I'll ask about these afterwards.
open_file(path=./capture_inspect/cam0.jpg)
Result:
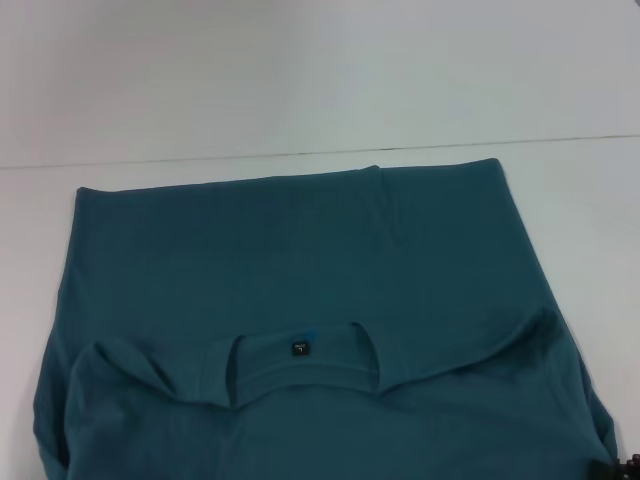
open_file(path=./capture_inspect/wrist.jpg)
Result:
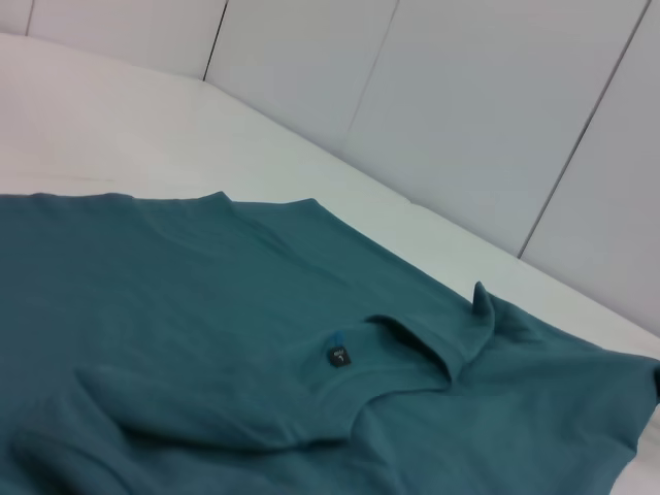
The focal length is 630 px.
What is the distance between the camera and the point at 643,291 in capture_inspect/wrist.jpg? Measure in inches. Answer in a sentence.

The distance between the lens and the point at 643,291 in capture_inspect/wrist.jpg is 34.4 inches.

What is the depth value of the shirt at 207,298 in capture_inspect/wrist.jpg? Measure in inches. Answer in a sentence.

The photo places the shirt at 207,298 in capture_inspect/wrist.jpg at a depth of 17.5 inches.

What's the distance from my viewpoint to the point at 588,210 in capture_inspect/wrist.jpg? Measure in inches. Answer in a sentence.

The point at 588,210 in capture_inspect/wrist.jpg lies at roughly 35.9 inches from the camera.

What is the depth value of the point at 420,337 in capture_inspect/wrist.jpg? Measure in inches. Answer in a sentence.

From where the picture was taken, the point at 420,337 in capture_inspect/wrist.jpg is about 18.8 inches away.

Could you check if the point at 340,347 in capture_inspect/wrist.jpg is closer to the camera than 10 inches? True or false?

False

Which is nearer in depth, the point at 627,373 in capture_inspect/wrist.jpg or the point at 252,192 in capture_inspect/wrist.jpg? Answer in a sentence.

Out of the point at 627,373 in capture_inspect/wrist.jpg and the point at 252,192 in capture_inspect/wrist.jpg, closest to the camera is the point at 627,373 in capture_inspect/wrist.jpg.

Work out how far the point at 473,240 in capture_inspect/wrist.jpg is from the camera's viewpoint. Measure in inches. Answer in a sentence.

The photo places the point at 473,240 in capture_inspect/wrist.jpg at a depth of 37.9 inches.

